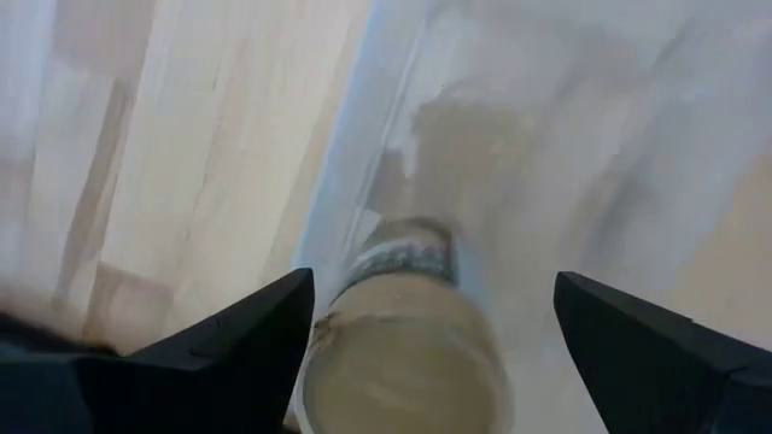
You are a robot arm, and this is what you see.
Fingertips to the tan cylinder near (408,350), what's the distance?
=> 0.017 metres
